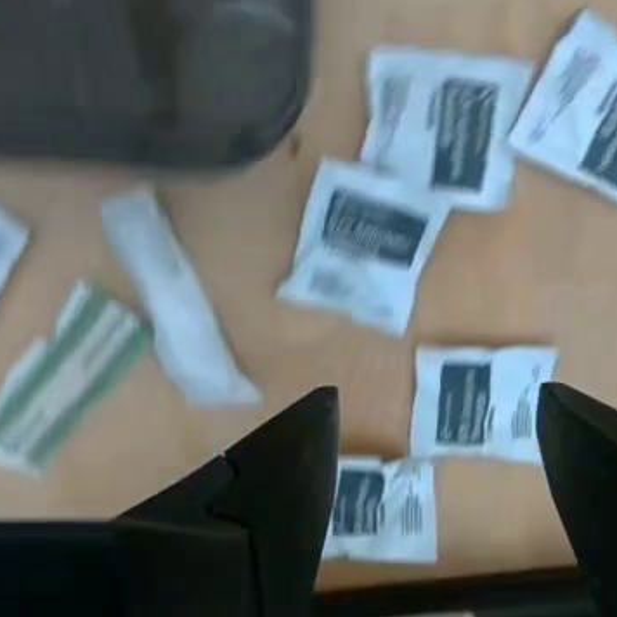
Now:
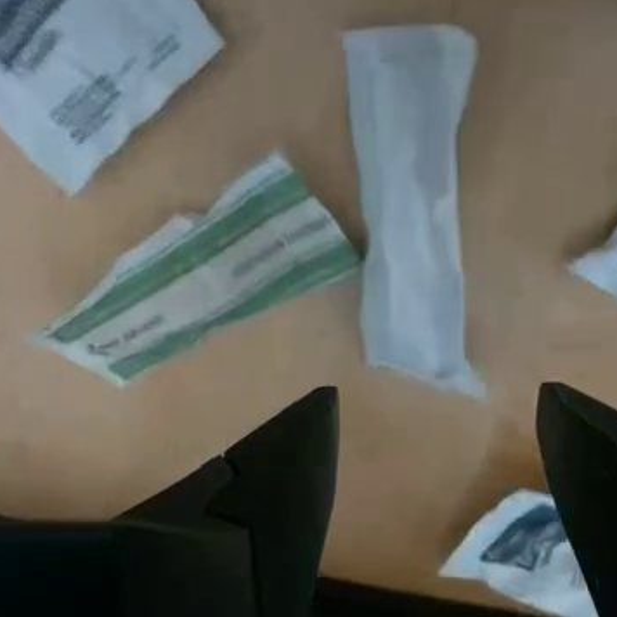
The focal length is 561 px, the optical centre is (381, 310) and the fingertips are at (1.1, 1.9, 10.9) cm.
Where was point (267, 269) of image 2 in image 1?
[103, 356]
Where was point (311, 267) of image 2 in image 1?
[128, 348]
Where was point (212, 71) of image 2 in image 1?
[30, 247]
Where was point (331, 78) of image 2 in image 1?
[97, 231]
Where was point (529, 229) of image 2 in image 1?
[243, 280]
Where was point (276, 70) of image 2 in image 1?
[65, 235]
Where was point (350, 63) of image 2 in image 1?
[105, 219]
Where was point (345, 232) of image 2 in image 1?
[138, 317]
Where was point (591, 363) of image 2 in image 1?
[327, 355]
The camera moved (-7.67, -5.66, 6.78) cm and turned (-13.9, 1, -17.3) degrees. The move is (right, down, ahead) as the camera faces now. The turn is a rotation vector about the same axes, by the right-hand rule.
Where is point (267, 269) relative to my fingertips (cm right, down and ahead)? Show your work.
Match in image 1: (103, 356)
Lens distortion: small
With the camera's turn undone = (103, 356) rotated by (13.9, -1, 17.3) degrees = (103, 131)
Disparity in x = 103 - 267 = -164 px
Pixels from centre = 103 - 381 = -278 px
Depth = (focal length · move right - pixels from centre · move ahead) / disparity = (561 · (-7.67) - (-278) · 6.78) / (-164) = (-4302.87 - (-1884.84)) / (-164) = -2418.03 / (-164) = 14.7 cm
Right of the camera = (x - centre x) · depth / focal length = (267 - 381) · 14.7 / 561 = -3.0 cm
Down from the camera = (y - centre y) · depth / focal length = (269 - 310) · 14.7 / 561 = -1.1 cm
From the fingertips = (right, down, depth) - fingertips = (-3.0, -1.1, 14.7) - (1.1, 1.9, 10.9) = (-4.1, -3.0, 3.8) cm
If I closed now, would that point be between the fingertips? no
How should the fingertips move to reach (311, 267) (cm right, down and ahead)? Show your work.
Match in image 1: (128, 348)
Lens distortion: small
With the camera's turn undone = (128, 348) rotated by (13.9, -1, 17.3) degrees = (130, 130)
Disparity in x = 130 - 311 = -181 px
Pixels from centre = 130 - 381 = -251 px
Depth = (focal length · move right - pixels from centre · move ahead) / disparity = (561 · (-7.67) - (-251) · 6.78) / (-181) = (-4302.87 - (-1701.78)) / (-181) = -2601.09 / (-181) = 14.4 cm
Right of the camera = (x - centre x) · depth / focal length = (311 - 381) · 14.4 / 561 = -1.8 cm
Down from the camera = (y - centre y) · depth / focal length = (267 - 310) · 14.4 / 561 = -1.1 cm
From the fingertips = (right, down, depth) - fingertips = (-1.8, -1.1, 14.4) - (1.1, 1.9, 10.9) = (-2.9, -3.0, 3.5) cm
If I closed now, would that point be between the fingertips? no
